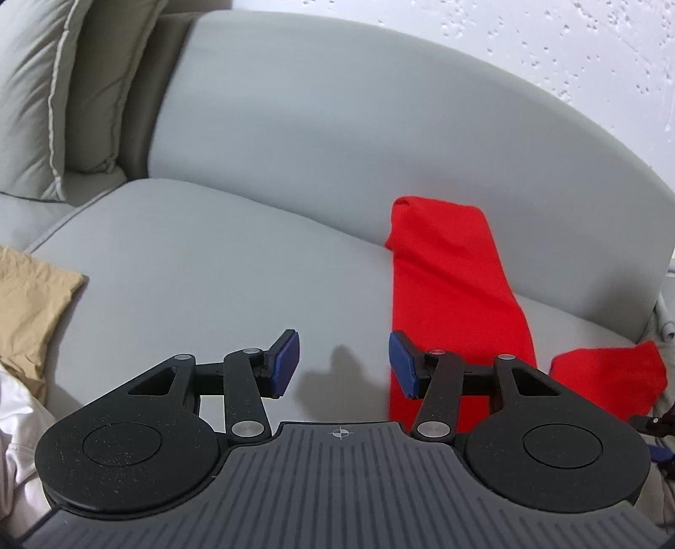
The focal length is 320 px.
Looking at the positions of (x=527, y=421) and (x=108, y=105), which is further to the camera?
(x=108, y=105)

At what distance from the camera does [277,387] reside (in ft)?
0.32

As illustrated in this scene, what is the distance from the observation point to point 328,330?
248mm

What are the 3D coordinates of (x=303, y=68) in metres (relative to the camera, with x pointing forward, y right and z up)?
(0.332, -0.053, 0.247)

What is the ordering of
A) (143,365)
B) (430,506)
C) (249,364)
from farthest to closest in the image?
(143,365) > (249,364) > (430,506)

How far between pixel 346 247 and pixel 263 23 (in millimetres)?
331

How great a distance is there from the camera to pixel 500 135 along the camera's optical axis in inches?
12.51

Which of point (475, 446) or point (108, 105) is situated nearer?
point (475, 446)

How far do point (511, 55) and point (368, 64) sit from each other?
0.25 metres

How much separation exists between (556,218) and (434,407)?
0.37 meters

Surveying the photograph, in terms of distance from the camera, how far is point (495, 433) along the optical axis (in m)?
0.06

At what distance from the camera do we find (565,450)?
0.149 feet

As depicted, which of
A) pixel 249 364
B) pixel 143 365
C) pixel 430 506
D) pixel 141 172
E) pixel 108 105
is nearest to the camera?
pixel 430 506

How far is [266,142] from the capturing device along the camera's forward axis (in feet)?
1.19

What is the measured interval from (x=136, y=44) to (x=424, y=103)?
1.366 ft

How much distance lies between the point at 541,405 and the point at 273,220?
32.1cm

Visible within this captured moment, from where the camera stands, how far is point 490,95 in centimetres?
30.7

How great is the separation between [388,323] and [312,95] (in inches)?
10.90

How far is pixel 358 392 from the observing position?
0.21m

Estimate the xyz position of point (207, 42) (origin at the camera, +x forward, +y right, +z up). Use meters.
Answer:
(0.335, -0.201, 0.327)

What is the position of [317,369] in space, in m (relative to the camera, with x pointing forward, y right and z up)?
(0.218, -0.021, -0.072)

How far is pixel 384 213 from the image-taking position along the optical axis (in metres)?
0.36
